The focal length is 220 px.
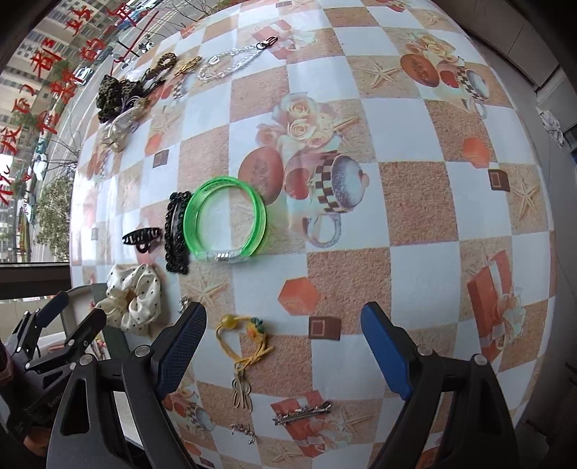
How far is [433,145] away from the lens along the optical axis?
14.1 centimetres

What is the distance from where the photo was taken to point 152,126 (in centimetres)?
23.0

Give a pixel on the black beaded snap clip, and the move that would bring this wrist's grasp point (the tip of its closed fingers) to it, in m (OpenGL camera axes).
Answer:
[177, 235], offset (-0.103, 0.047, -0.067)

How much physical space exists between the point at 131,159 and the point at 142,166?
0.039 m

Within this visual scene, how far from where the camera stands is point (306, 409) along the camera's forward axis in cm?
16.5

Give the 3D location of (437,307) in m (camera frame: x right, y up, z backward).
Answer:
(0.123, -0.048, -0.139)

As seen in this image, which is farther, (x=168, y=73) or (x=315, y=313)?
(x=168, y=73)

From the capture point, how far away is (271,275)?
0.585 ft

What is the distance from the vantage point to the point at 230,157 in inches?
7.57

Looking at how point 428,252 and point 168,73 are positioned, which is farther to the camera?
point 168,73

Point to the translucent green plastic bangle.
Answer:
(225,224)

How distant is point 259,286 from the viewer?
0.594 ft

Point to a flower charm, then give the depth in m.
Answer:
(250, 331), 0.173 m

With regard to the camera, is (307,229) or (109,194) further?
(109,194)

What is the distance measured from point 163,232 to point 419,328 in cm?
25.9

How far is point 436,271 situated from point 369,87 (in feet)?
0.566

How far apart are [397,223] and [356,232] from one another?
0.033 metres

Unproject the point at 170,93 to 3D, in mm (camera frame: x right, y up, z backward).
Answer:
(-157, 212, -226)

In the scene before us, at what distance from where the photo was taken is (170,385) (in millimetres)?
63

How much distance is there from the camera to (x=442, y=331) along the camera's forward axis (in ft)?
0.448
